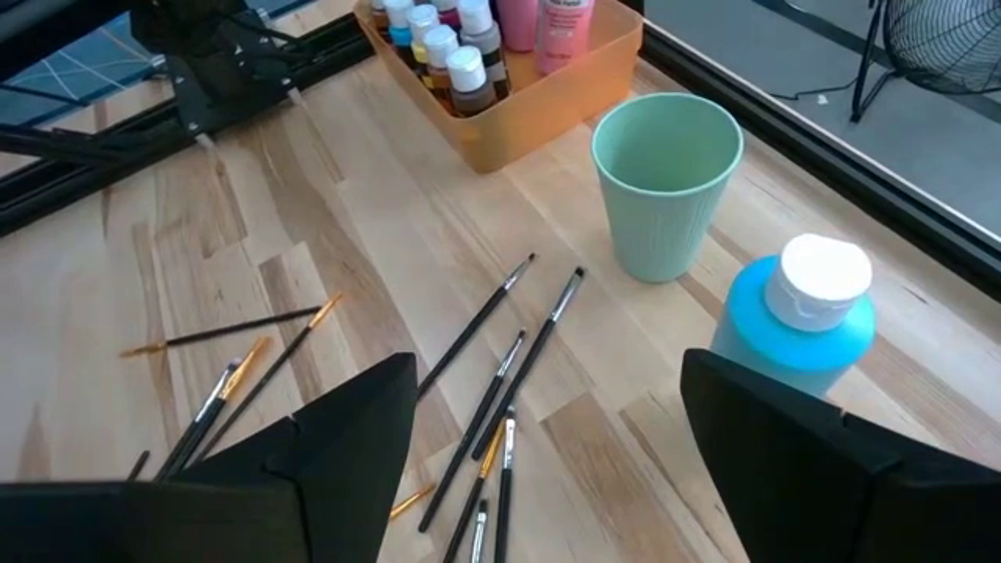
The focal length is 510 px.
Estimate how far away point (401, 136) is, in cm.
49.5
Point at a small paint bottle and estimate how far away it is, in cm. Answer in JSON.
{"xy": [474, 94], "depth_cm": 38.4}
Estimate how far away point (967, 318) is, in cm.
30.4
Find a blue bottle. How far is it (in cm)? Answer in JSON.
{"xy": [798, 322], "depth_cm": 17.4}
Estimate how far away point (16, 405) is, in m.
0.40
